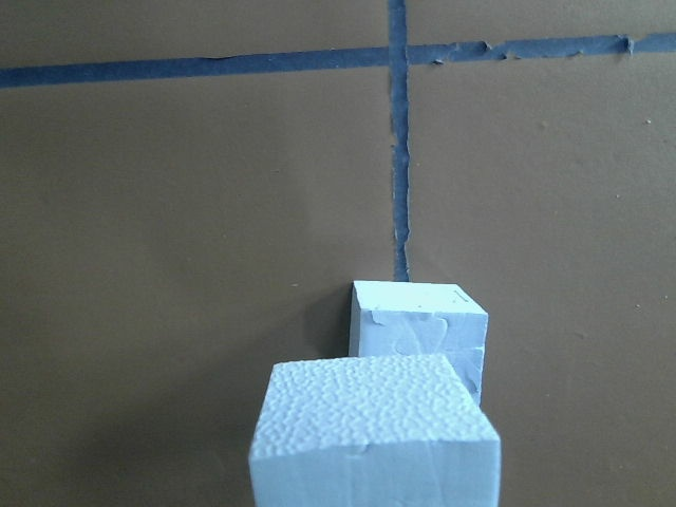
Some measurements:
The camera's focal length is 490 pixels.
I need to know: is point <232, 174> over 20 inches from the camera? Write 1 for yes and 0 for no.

0

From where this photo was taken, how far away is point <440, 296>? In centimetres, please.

Point <440, 296> sits about 25.8 centimetres away.

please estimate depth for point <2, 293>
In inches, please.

Looks like 11.0 inches.

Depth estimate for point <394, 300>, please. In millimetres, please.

Roughly 243 millimetres.

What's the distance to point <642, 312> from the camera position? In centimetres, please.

I'd say 29.2 centimetres.

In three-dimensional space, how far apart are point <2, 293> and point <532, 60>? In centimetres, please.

Around 32.4 centimetres.

